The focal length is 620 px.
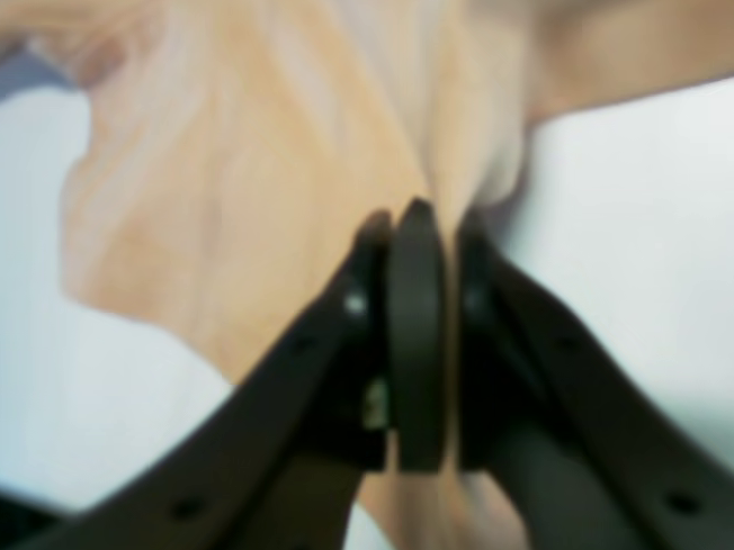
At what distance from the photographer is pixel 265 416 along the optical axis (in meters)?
0.072

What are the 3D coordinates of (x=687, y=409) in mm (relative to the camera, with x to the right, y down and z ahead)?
(81, 34, 148)

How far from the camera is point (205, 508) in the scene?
0.060 meters

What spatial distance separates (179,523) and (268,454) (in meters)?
0.011

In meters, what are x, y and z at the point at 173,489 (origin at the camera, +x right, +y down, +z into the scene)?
(-0.019, 0.021, 0.063)

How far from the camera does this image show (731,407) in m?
0.144

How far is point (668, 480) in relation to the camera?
5.7 centimetres

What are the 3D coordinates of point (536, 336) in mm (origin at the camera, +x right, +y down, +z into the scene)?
(23, 8, 81)

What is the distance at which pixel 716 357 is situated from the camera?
14.6cm

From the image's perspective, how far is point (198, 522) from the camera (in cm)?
5.8

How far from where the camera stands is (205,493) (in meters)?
0.062

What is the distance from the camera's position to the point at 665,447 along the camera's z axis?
61 mm

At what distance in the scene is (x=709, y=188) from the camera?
5.88 inches

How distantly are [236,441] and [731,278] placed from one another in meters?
0.132
